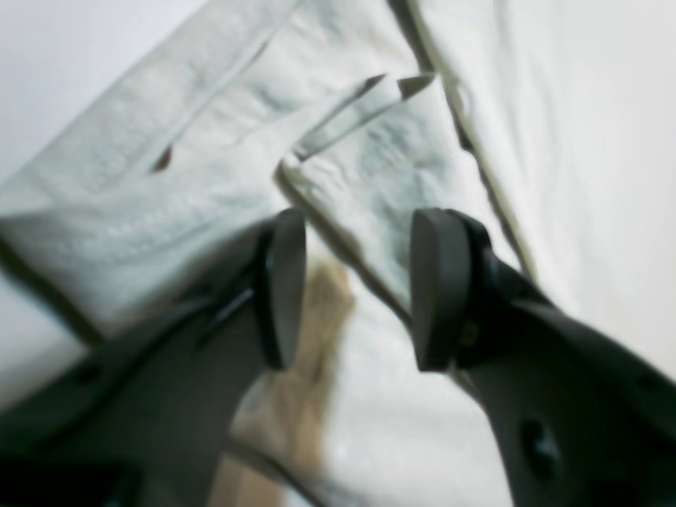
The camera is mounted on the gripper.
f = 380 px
Of the spot at pixel (410, 133) and the spot at pixel (577, 248), nearest the camera position is the spot at pixel (410, 133).
Measured point to point, the spot at pixel (91, 229) and the spot at pixel (410, 133) are 11.1 centimeters apart.
The distance from the camera to the spot at pixel (477, 436) is 18.5 centimeters.
With the spot at pixel (73, 339) set to zero depth, the spot at pixel (627, 229) sits at 17.3 centimeters.
The picture puts the spot at pixel (501, 117) at a depth of 19.4 centimeters.
